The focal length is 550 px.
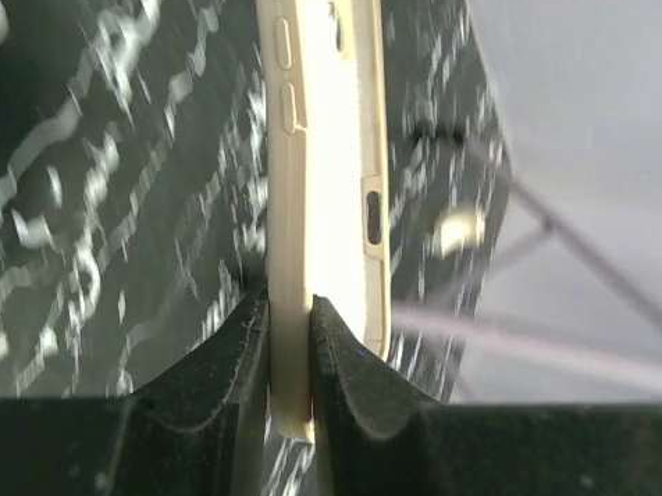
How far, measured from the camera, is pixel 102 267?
24.6cm

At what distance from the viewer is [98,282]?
245 mm

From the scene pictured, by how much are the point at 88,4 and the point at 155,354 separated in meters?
0.172

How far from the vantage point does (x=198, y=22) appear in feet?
0.877

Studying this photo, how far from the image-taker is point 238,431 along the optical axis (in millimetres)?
70

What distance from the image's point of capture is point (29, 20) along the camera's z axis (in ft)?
0.643

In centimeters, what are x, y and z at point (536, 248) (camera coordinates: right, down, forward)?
(31.9, 0.0, 86.9)

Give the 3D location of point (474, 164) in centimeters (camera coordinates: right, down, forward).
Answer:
(18.1, -10.5, 69.7)

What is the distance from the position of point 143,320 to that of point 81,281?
45 mm

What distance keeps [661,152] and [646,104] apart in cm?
10.5

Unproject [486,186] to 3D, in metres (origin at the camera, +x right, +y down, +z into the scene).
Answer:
(0.210, -0.083, 0.754)

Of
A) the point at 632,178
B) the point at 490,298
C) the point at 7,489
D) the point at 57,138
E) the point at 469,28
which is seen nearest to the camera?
the point at 7,489

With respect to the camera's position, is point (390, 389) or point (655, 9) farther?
point (655, 9)

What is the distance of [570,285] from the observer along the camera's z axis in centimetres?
82.5

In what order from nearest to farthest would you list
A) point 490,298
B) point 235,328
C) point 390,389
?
point 390,389
point 235,328
point 490,298

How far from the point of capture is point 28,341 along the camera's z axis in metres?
0.220

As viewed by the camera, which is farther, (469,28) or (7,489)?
(469,28)

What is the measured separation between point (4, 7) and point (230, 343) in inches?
6.60

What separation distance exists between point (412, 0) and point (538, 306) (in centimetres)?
53.1

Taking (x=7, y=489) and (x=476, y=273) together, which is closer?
(x=7, y=489)

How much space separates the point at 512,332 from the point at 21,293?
0.927 ft

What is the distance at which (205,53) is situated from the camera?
27.5 cm

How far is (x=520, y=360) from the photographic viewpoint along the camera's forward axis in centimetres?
81.4
